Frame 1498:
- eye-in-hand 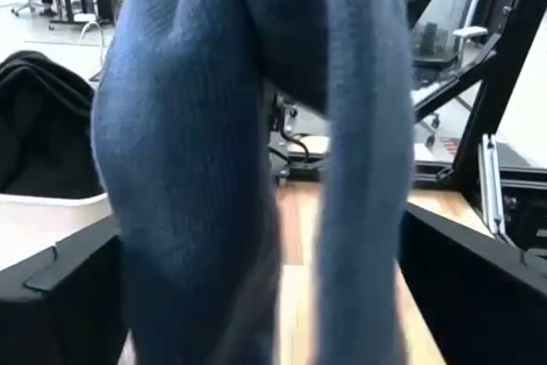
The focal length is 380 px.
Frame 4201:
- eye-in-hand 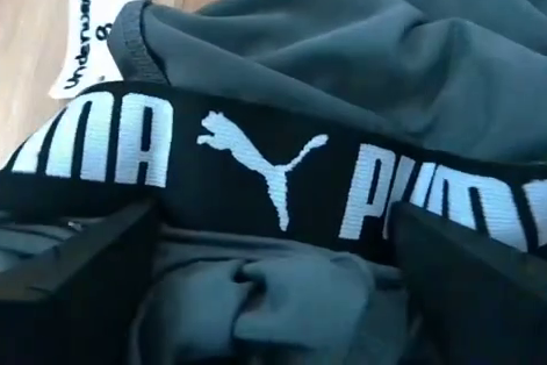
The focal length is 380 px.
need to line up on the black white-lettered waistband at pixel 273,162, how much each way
0.1 cm to the left; 2.0 cm up
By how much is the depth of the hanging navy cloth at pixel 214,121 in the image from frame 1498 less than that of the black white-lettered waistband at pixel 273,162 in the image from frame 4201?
2.8 cm
